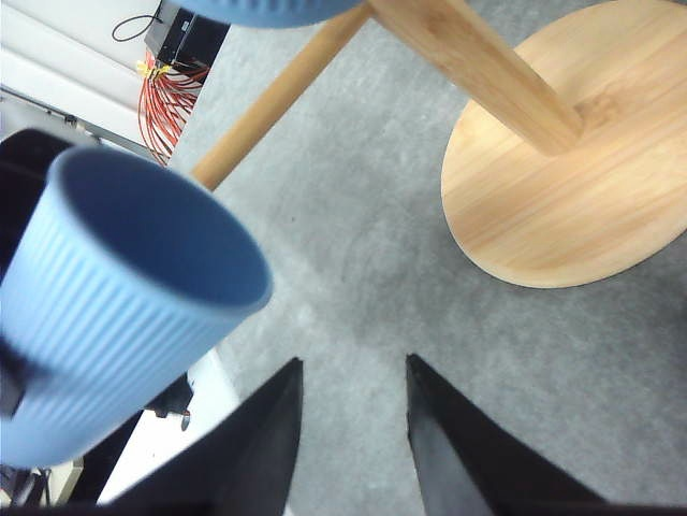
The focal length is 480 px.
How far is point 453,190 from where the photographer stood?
0.28 metres

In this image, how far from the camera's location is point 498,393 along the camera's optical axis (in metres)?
0.24

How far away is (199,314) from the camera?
0.447ft

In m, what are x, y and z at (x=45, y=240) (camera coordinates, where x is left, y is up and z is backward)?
(0.080, 0.004, -0.127)

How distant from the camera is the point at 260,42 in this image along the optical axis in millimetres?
671

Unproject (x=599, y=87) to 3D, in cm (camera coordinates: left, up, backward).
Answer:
(-11.6, 7.9, -22.9)

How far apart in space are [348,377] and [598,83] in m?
0.22

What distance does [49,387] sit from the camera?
148 millimetres

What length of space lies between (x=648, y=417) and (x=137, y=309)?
0.611 ft

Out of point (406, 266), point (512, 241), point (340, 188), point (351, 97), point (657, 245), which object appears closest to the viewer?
point (657, 245)

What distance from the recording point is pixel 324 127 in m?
0.46

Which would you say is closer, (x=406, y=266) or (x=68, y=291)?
(x=68, y=291)

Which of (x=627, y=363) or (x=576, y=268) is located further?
(x=576, y=268)

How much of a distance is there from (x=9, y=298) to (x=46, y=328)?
17 mm

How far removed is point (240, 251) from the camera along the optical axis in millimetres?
177

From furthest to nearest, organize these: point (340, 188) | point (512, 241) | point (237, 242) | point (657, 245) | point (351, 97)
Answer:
point (351, 97) > point (340, 188) > point (512, 241) > point (657, 245) > point (237, 242)

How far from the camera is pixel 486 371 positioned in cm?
24.6

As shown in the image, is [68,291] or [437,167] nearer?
[68,291]

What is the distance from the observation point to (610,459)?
0.632ft

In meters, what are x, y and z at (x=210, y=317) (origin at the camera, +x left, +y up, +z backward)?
(0.041, -0.018, -0.140)

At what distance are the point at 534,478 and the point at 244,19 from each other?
4.75 inches

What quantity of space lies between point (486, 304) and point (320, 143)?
0.839ft

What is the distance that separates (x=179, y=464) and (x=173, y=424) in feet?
1.55
